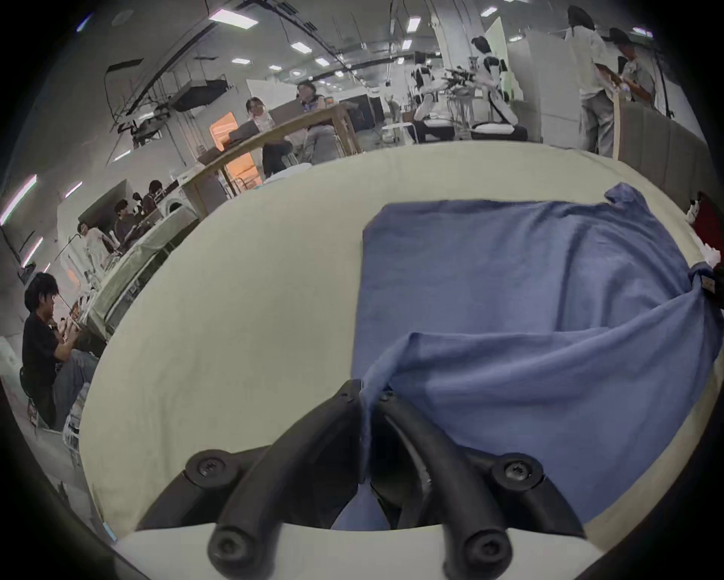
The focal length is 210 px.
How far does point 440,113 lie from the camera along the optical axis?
2.559 metres

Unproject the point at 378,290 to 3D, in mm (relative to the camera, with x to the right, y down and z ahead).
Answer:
(14, 0, 192)

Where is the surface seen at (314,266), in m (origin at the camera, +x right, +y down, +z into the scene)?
(-0.057, -0.029, 0.249)

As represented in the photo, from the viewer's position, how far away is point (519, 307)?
13.7 centimetres

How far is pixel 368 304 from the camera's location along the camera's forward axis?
0.605 feet

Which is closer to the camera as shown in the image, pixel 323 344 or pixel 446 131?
pixel 323 344

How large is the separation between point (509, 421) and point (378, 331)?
0.111 m

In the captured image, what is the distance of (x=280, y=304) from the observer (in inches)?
8.55

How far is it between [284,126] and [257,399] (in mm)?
1647

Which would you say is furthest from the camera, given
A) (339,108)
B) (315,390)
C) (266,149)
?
(266,149)

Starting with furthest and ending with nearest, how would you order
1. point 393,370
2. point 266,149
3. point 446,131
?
1. point 446,131
2. point 266,149
3. point 393,370

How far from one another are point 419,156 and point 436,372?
573 mm

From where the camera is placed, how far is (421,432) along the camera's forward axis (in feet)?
0.226

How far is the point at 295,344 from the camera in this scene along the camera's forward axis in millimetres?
175

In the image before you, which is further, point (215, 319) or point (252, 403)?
point (215, 319)

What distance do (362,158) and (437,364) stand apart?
27.17 inches

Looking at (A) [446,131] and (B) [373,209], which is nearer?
(B) [373,209]

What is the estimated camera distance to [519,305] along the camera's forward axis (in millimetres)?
139

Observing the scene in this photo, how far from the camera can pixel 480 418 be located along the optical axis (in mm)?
93

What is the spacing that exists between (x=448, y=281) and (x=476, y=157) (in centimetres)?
46.1

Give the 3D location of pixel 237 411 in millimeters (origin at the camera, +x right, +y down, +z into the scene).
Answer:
(-102, 99, 139)

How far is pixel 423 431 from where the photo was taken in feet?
0.226

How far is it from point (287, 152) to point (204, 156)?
0.939 m
